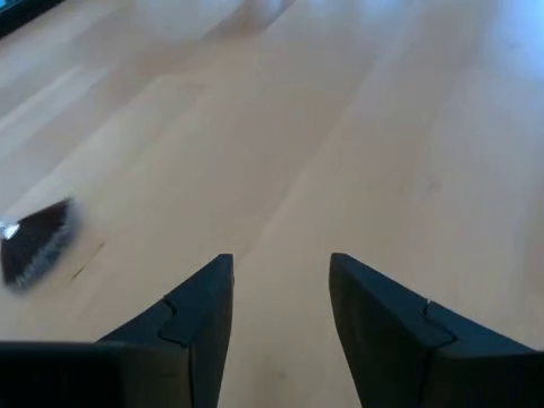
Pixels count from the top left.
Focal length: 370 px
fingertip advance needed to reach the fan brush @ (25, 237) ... 2.7 in
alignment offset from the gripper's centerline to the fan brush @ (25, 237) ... left: 4.6 in / down: 0.8 in
